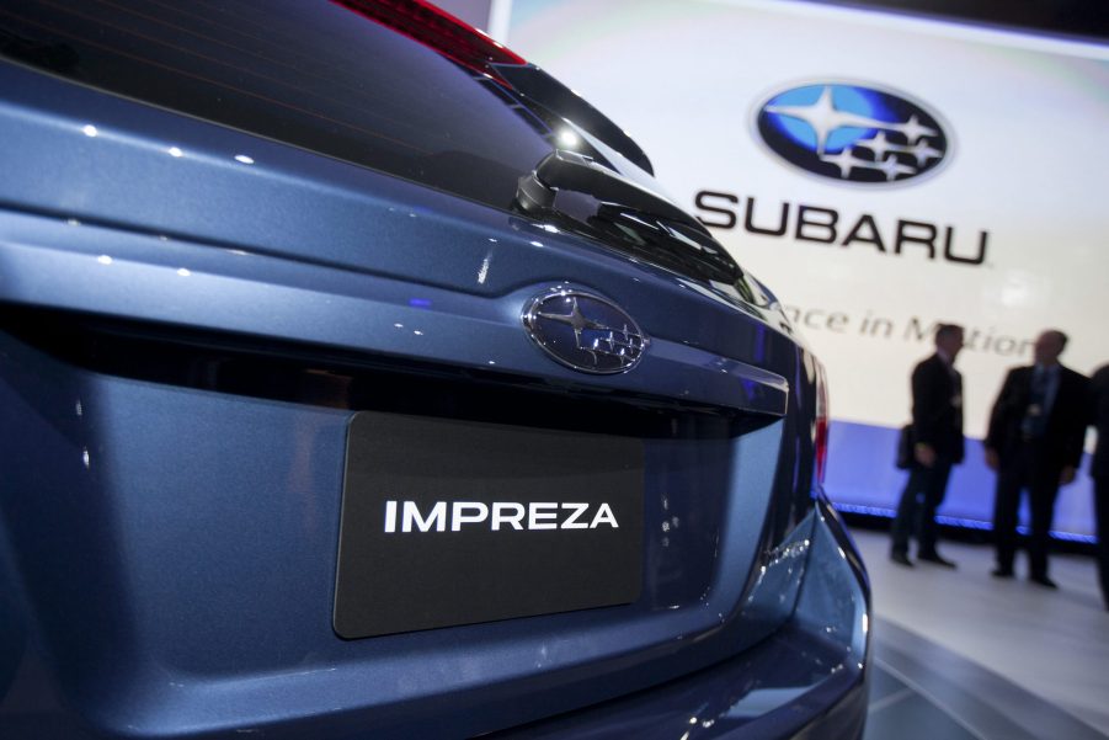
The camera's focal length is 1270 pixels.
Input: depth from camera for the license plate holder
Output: 1060 millimetres
